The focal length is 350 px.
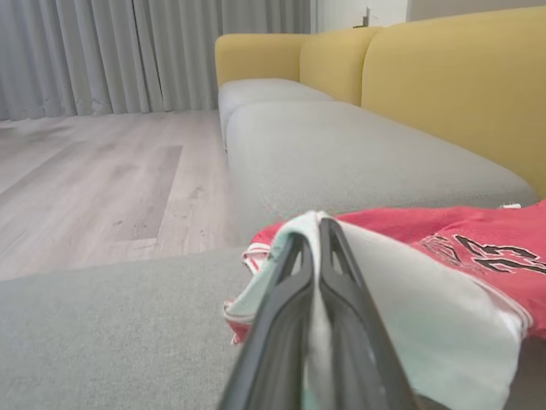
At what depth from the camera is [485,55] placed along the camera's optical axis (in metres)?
0.787

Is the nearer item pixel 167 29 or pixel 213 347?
pixel 213 347

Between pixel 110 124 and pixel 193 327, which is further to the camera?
pixel 110 124

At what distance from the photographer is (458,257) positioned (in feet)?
1.003

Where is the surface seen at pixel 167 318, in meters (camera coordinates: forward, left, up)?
(0.288, 0.082, -0.090)

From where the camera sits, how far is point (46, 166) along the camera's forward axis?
6.327 feet

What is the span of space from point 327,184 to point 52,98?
3417 mm

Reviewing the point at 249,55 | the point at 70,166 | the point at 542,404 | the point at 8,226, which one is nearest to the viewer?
the point at 542,404

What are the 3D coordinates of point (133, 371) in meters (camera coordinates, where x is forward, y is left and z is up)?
(0.240, 0.091, -0.109)

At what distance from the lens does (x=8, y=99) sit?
3.166 meters

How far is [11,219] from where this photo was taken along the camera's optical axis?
1.357m

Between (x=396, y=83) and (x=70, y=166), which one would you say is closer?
(x=396, y=83)

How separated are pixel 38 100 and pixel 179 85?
46.31 inches

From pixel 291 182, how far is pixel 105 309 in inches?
15.10

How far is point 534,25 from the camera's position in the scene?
66.9 cm

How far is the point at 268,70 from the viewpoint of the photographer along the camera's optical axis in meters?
2.617

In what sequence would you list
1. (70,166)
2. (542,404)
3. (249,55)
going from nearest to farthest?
(542,404) → (70,166) → (249,55)

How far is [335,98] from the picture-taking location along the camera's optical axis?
1810 millimetres

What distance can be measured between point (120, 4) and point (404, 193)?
10.876 feet

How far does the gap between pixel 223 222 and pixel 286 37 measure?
6.180 ft

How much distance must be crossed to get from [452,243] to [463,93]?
0.709 m

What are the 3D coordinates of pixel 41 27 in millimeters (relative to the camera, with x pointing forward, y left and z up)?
(3012, 1879, 1444)

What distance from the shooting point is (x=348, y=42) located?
1.627m
